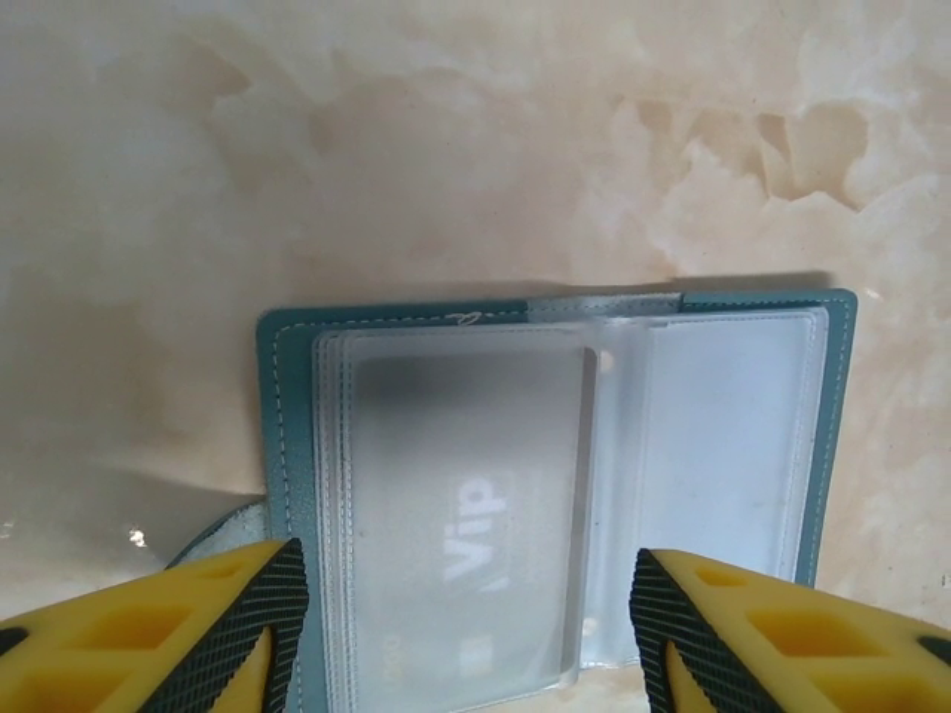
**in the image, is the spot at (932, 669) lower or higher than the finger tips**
lower

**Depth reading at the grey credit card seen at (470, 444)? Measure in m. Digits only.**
0.127

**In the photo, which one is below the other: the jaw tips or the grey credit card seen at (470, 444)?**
the jaw tips

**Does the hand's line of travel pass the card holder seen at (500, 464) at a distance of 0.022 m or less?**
yes

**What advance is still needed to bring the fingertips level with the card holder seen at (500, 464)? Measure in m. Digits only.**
0.038

